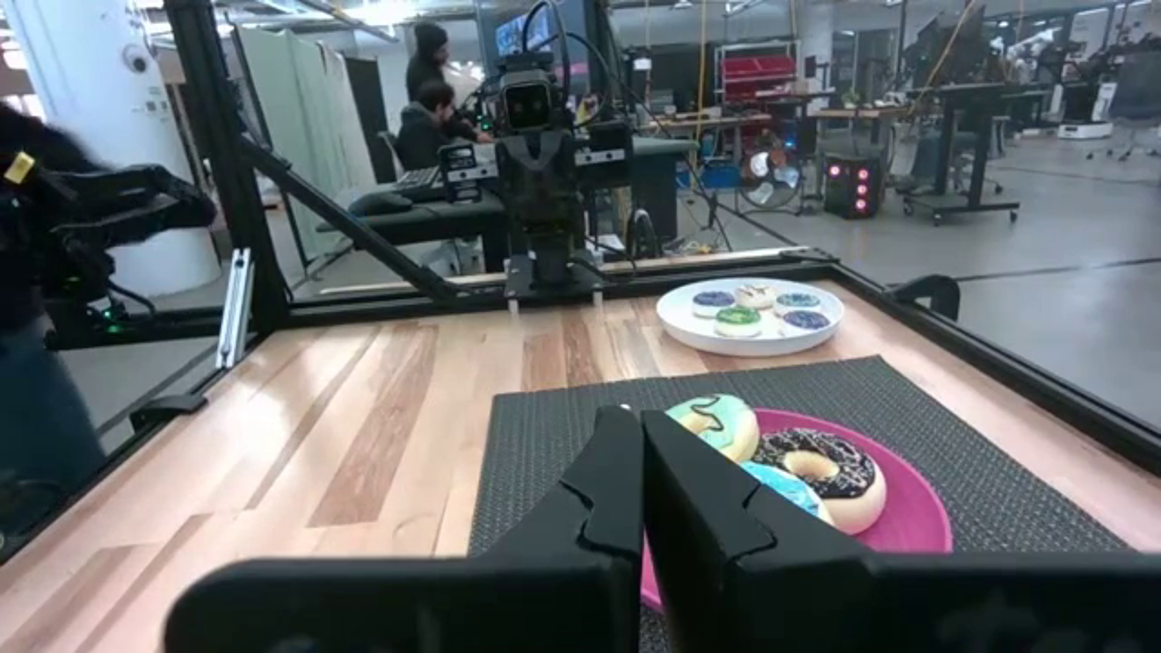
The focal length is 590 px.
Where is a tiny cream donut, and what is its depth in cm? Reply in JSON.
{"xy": [735, 320], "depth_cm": 60.9}
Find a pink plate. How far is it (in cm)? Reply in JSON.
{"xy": [913, 526], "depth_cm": 31.3}
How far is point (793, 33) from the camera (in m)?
3.501
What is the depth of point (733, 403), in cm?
36.9
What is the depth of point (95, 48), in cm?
251.5
